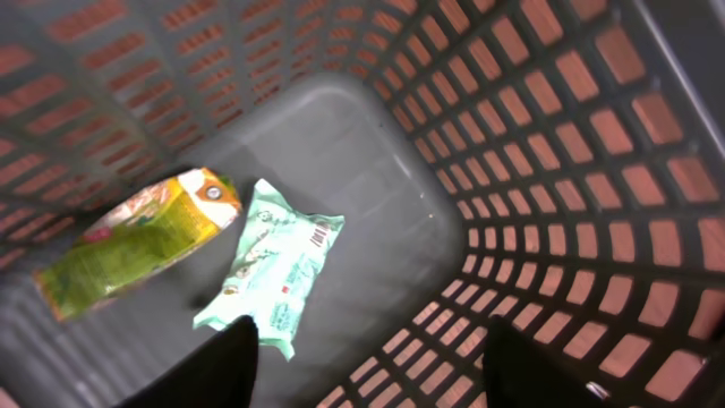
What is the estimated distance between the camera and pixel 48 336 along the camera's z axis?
27.3 centimetres

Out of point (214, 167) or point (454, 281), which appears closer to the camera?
point (214, 167)

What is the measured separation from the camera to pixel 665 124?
17.0 cm

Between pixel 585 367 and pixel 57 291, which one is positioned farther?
pixel 57 291

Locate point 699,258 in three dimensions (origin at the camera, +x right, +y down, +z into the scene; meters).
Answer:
(0.167, 0.027, 0.181)

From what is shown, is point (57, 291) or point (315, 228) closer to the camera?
point (57, 291)

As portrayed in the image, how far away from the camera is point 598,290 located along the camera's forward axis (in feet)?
0.73

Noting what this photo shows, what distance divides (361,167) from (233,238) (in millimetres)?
129

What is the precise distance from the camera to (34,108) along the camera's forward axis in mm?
151

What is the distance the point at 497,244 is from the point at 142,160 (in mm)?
284

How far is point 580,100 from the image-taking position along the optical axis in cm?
19.5

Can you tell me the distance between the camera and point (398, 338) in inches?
12.54

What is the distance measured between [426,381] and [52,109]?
260mm

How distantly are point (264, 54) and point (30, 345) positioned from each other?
0.27 metres

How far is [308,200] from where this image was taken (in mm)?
329

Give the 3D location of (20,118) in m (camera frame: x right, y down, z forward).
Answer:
(-0.142, -0.036, 0.151)

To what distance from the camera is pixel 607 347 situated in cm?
19.4
